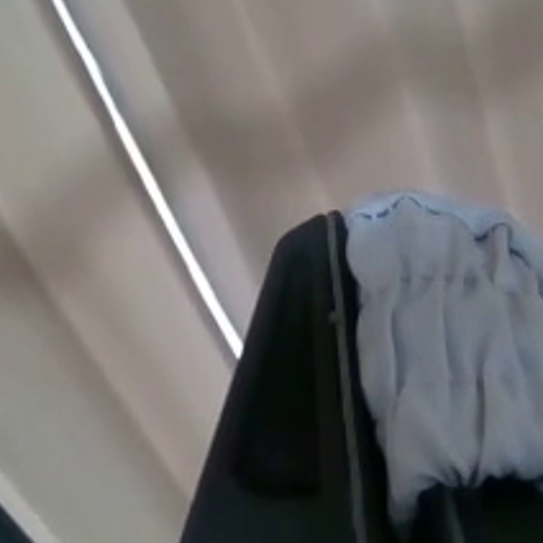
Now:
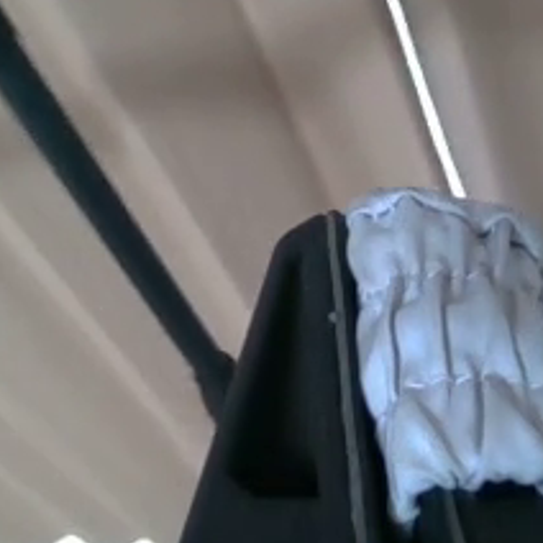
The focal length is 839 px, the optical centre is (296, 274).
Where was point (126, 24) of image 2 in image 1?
out of view
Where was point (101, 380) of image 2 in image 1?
out of view
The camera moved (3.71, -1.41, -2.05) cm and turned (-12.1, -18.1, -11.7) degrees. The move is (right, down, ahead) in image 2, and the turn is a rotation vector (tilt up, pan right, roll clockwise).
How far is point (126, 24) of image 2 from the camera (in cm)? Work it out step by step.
Match in image 1: out of view, so can't triangulate
Estimated depth ≈ 62.5 cm
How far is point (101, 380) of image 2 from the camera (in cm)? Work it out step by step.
Match in image 1: out of view, so can't triangulate
Estimated depth ≈ 98.9 cm
